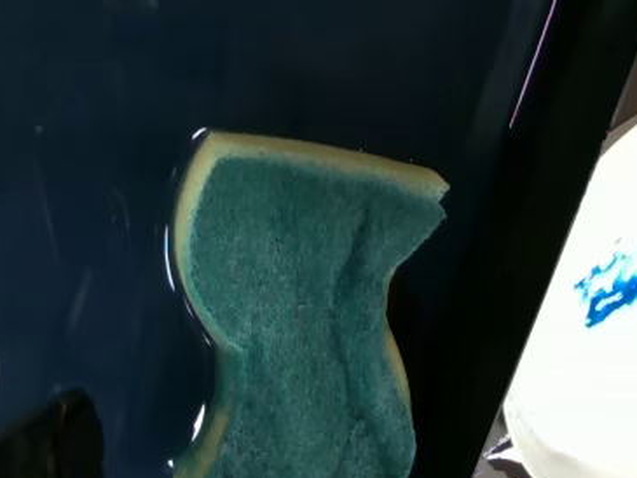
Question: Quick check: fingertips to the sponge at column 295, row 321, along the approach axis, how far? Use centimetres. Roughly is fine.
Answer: Looks like 5cm.

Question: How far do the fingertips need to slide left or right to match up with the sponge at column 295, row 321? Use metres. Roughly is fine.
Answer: 0.02m left or so.

